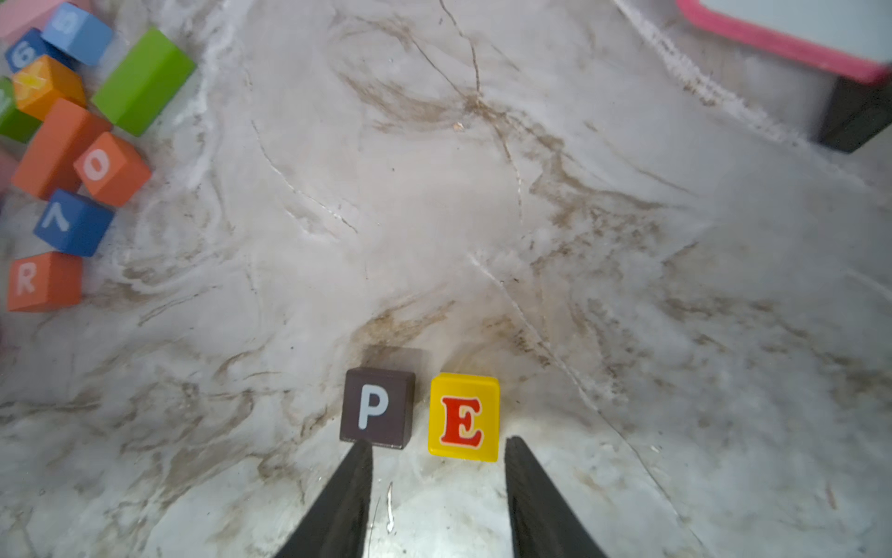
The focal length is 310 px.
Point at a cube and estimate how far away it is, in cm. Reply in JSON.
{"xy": [379, 392], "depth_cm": 14.0}
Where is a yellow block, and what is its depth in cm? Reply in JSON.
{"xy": [462, 428], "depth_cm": 12.8}
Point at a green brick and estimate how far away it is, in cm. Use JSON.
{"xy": [156, 68], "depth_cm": 19.3}
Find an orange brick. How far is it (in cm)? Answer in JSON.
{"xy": [113, 169], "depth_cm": 18.5}
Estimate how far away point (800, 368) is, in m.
0.129
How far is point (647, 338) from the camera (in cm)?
13.9
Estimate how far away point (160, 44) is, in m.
0.195
